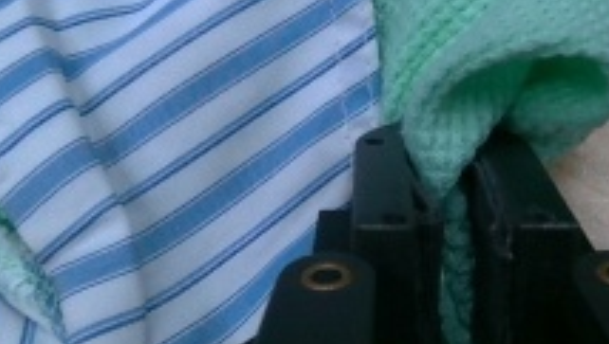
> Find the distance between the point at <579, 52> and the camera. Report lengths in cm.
about 7.7 cm
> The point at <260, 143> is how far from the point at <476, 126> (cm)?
about 3.3 cm
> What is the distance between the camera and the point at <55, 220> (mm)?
about 85 mm
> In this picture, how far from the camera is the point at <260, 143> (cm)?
about 9.6 cm
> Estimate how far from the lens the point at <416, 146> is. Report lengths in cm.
about 8.8 cm
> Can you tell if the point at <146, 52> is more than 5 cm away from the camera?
yes
